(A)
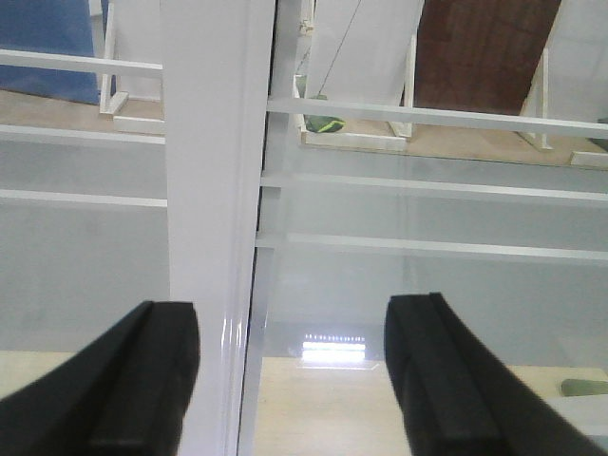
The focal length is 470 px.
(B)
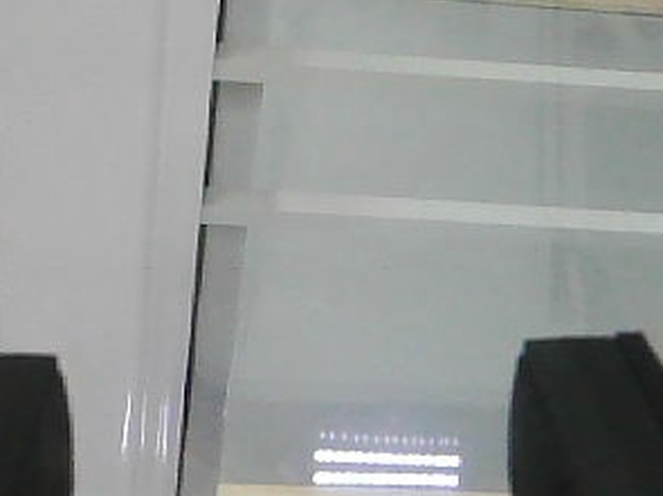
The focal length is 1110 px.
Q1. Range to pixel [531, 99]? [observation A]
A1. 381 mm

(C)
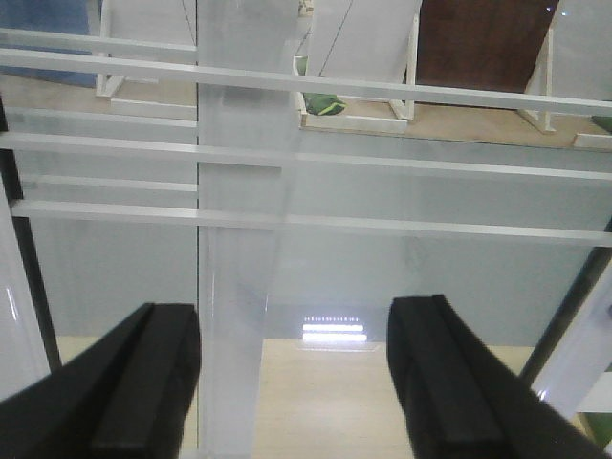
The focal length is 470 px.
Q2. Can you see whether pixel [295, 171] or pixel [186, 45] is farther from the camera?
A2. Pixel [295, 171]

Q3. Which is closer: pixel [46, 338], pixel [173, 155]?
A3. Pixel [173, 155]

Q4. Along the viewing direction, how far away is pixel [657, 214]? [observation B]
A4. 461 mm

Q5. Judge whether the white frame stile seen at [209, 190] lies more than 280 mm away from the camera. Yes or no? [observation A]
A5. Yes

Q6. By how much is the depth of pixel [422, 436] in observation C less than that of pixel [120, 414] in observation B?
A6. 407 mm

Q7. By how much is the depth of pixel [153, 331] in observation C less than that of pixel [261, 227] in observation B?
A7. 349 mm

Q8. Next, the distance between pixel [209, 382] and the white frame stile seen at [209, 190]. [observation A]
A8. 246 mm

